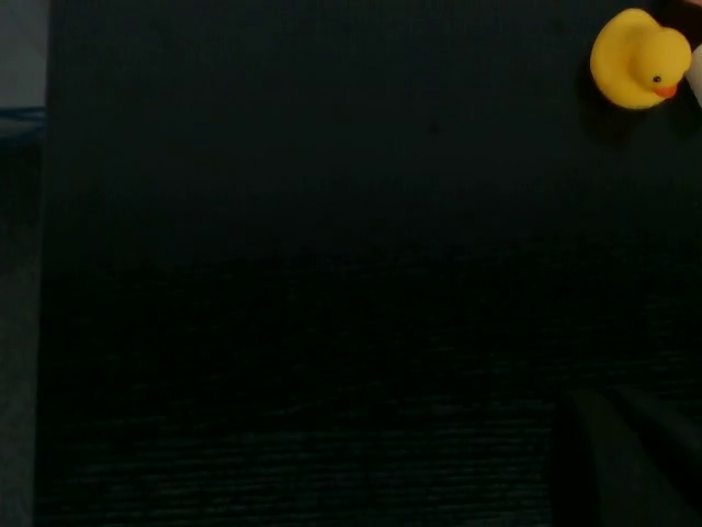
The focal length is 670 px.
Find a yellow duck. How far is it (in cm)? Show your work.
Pixel: (636, 45)
Edge pixels: (596, 38), (677, 86)
Span in pixels = sqrt((677 - 596)**2 + (86 - 38)**2) = 94 px
Real span ~ 5.7 cm
Distance from the camera = focal length * real span / span in pixels = 670 * 5.7 / 94 = 40.6 cm
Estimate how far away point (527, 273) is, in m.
0.369
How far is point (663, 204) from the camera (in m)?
0.384
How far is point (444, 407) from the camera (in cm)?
34.8
